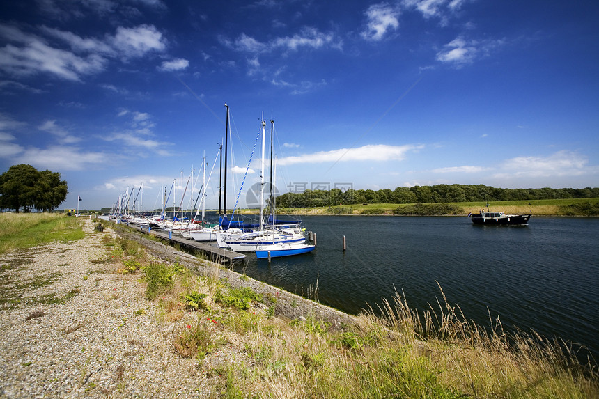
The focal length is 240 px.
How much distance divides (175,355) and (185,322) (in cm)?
155

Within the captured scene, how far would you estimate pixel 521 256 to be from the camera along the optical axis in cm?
2394

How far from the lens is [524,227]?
4912cm

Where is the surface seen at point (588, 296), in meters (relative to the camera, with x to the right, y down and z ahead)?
(16.19, 5.43, 13.73)

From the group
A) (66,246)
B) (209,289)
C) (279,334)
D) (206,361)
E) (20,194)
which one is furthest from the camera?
(20,194)

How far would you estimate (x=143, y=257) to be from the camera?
15.1 meters

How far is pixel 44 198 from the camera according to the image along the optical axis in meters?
51.5

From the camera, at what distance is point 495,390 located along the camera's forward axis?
387 centimetres

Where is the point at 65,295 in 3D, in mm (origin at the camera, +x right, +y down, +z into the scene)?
(-7963, 3276, 8344)

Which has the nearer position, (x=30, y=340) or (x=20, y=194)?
(x=30, y=340)

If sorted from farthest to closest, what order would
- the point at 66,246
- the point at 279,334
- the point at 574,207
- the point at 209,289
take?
the point at 574,207, the point at 66,246, the point at 209,289, the point at 279,334

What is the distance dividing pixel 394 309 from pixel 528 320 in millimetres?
5738

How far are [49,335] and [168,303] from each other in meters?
2.61

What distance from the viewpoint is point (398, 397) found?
11.6ft

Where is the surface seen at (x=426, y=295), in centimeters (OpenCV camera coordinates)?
(739, 559, 1423)

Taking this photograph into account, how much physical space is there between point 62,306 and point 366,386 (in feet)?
29.8

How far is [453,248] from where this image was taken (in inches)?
1117

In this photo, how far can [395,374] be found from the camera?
4172 millimetres

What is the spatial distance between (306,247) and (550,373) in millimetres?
21861

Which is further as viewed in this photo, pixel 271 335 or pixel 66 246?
pixel 66 246

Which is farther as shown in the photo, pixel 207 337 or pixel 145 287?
pixel 145 287

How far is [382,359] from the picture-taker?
4.59 m

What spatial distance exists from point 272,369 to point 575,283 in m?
21.8
